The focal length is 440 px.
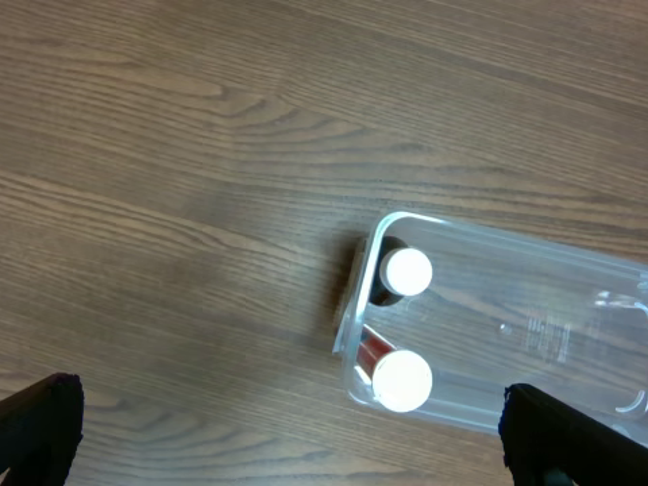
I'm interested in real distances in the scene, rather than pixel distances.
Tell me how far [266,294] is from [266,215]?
6.9cm

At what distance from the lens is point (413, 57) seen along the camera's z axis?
1.345ft

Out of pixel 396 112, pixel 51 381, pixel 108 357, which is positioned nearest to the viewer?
pixel 51 381

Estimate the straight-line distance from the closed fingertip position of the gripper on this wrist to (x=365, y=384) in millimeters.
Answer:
203

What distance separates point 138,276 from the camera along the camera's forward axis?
364mm

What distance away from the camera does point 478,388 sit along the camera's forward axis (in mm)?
401

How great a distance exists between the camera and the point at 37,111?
0.36 meters

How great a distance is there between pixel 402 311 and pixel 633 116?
0.958ft

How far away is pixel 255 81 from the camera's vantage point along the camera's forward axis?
38.8 centimetres

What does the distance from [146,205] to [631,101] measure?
462mm

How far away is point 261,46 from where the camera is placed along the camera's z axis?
39.0 cm

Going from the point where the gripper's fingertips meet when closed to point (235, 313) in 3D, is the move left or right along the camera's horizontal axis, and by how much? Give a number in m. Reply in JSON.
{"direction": "left", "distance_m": 0.069}

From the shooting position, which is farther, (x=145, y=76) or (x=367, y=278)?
(x=145, y=76)

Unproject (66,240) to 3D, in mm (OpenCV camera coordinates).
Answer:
(-219, -2, 357)

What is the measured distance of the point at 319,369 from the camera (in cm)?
38.2

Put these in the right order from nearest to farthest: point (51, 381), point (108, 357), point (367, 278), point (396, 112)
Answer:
point (51, 381)
point (367, 278)
point (108, 357)
point (396, 112)

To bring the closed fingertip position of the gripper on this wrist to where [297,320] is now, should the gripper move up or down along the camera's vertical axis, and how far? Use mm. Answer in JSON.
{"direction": "down", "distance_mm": 34}

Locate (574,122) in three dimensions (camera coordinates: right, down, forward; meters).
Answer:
(0.234, -0.114, 0.429)

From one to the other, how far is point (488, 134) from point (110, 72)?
13.57 inches

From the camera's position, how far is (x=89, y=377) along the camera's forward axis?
0.35 meters

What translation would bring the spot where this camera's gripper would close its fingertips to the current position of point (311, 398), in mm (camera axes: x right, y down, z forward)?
(-4, 101, 285)

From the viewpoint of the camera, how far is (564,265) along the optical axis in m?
0.42

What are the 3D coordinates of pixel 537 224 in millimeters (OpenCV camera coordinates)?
(196, -17, 418)

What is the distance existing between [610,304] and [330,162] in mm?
291

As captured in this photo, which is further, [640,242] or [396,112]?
[640,242]

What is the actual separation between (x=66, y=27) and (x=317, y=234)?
286 millimetres

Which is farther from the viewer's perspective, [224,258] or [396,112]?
[396,112]
